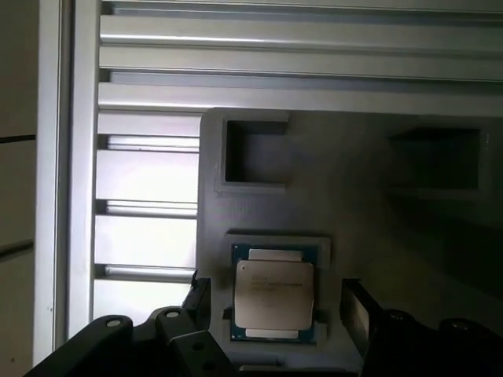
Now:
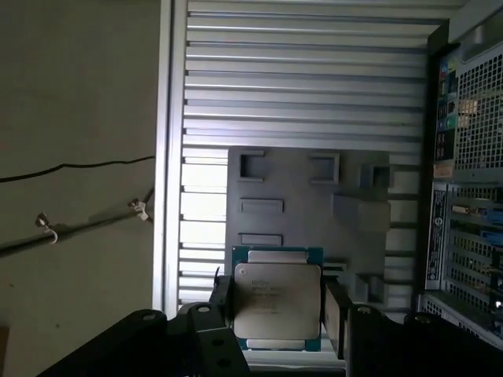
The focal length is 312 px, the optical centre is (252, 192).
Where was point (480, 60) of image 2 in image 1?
out of view
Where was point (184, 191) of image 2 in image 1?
[103, 212]
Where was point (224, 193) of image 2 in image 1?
[193, 218]
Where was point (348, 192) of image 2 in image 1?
[480, 215]
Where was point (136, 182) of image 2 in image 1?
hidden
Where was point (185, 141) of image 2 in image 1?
[103, 99]
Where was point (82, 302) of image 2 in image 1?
hidden
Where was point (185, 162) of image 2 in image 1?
[104, 146]
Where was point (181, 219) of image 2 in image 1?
[98, 275]
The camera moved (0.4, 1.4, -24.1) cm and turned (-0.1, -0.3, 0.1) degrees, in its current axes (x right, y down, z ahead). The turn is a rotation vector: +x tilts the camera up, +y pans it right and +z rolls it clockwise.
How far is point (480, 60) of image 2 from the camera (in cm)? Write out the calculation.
Same point in image 1: out of view, so can't triangulate
Depth by eye ≈ 32.3 cm
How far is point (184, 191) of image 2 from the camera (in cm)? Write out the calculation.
Same point in image 1: (103, 212)
Lens distortion: small
With the camera's turn undone = (103, 212) rotated by (0.1, 0.3, -0.1) degrees = (105, 212)
Disparity in x = 105 - 184 = -79 px
Pixels from centre = 105 - 252 = -147 px
Depth = (focal length · move right - pixels from centre · move ahead) / disparity = (312 · 0.4 - (-147) · (-24.1)) / (-79) = (124.8 - 3542.7) / (-79) = -3417.9 / (-79) = 43.3 cm
